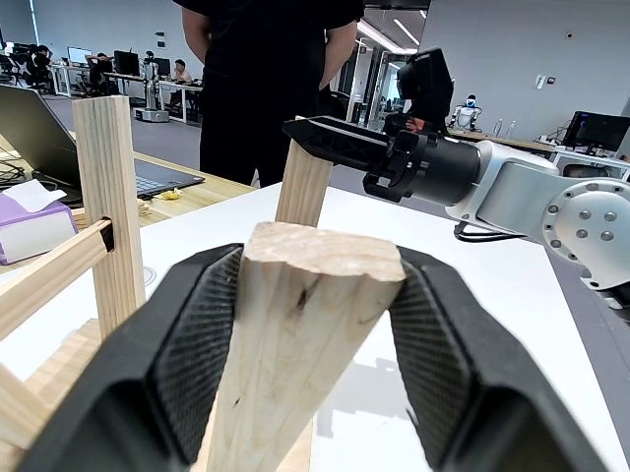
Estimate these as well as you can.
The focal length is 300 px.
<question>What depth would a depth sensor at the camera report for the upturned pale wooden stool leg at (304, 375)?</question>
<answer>approximately 0.104m</answer>
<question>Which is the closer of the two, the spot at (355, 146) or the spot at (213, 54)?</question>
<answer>the spot at (355, 146)</answer>
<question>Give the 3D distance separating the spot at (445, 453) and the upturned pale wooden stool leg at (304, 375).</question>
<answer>approximately 0.055m</answer>
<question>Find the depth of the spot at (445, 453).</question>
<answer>approximately 0.057m</answer>
